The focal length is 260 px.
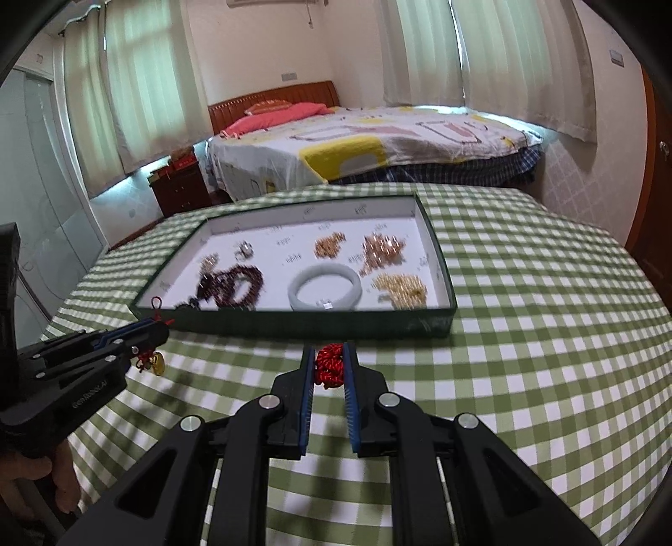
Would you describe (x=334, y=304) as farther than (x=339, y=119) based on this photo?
No

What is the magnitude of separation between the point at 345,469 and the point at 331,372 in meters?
0.075

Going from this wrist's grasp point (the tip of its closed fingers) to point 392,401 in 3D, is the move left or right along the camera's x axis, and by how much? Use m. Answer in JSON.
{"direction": "right", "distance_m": 0.019}

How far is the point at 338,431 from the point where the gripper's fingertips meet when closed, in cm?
5.8

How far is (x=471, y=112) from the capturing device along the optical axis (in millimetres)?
1181

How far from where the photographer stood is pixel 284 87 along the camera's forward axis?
2010 millimetres

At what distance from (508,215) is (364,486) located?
38.6 centimetres

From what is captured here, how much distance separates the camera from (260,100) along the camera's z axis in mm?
1968

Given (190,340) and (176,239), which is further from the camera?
(176,239)

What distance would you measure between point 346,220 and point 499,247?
0.208m

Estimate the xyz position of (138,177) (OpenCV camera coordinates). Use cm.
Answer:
(-177.1, -105.0, 175.8)

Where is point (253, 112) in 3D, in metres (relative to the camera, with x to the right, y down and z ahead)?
(-0.632, -1.512, 1.763)

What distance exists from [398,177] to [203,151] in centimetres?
213.8

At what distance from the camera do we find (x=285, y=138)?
0.712 meters

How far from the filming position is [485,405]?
13.6cm

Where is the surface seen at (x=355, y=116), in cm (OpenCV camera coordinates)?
(15.6, -96.0, 119.3)

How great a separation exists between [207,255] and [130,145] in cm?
226.5

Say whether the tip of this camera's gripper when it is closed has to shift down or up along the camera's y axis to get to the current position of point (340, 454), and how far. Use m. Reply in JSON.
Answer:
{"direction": "down", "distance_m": 0.065}

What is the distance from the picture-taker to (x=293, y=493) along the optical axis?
11.7 cm

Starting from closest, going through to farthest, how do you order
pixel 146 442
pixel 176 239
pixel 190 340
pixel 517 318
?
pixel 146 442 → pixel 517 318 → pixel 190 340 → pixel 176 239

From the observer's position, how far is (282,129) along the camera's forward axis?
4.086 feet

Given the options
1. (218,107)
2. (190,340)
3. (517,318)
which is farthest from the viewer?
(218,107)

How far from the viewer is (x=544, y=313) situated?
0.176 m

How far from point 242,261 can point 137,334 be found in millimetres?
188

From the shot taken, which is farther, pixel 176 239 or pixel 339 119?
pixel 339 119

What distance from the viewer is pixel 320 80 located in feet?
7.034

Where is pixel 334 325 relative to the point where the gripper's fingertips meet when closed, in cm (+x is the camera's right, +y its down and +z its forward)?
(0.5, -1.0, 6.0)
